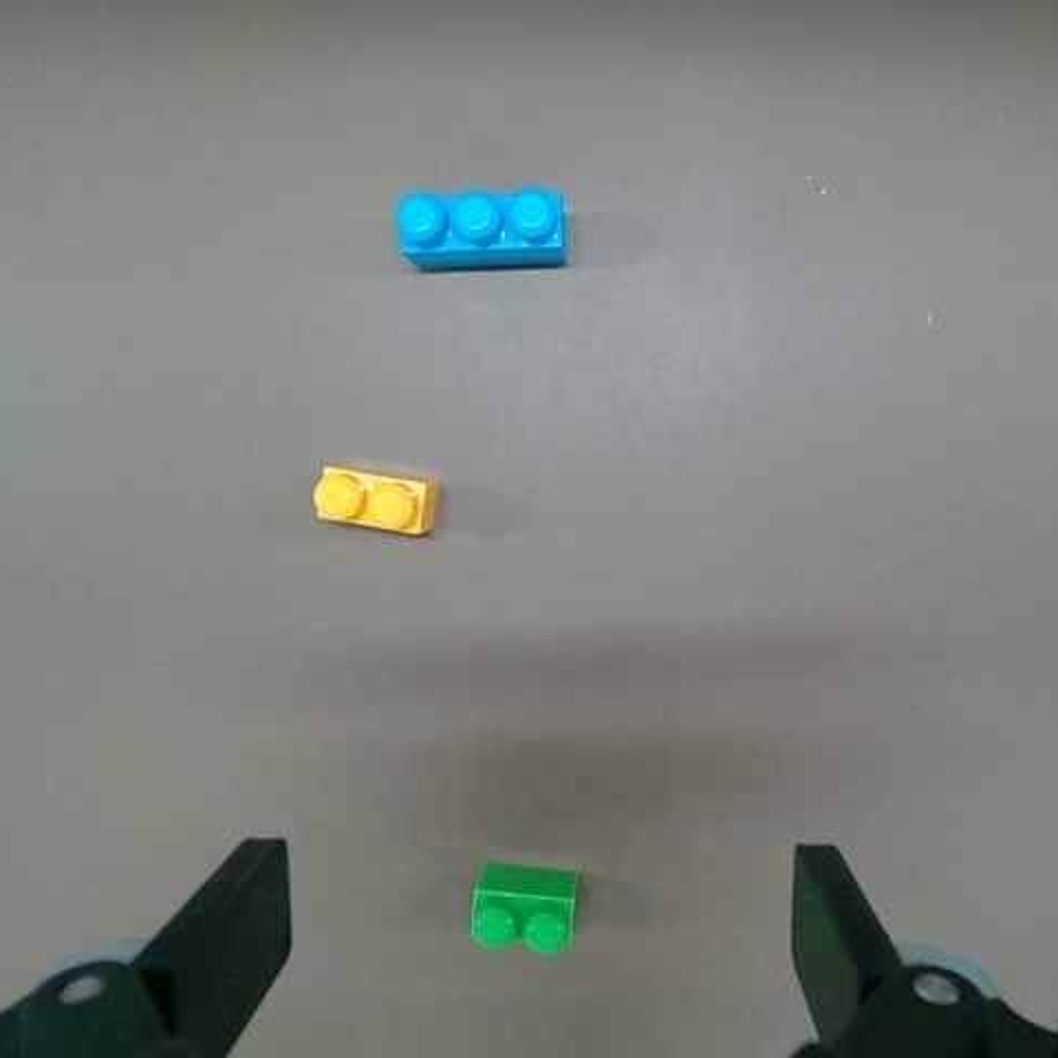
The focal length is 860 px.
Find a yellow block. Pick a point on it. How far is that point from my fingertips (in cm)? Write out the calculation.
Where the fingertips would meet: pixel (546, 862), depth ≈ 16.4 cm
Yellow block: pixel (360, 497), depth ≈ 49.7 cm
Ahead = object depth - fingertip depth = 49.7 - 16.4 = 33.3 cm
Right of the fingertips ≈ -12.9 cm
Down from the fingertips ≈ -8.7 cm
Distance = √(ahead² + right² + down²) = √(33.3² + (-12.9)² + (-8.7)²) = 36.8 cm
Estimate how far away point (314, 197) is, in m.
0.528
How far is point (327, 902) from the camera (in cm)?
56.9
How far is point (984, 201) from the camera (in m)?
0.523
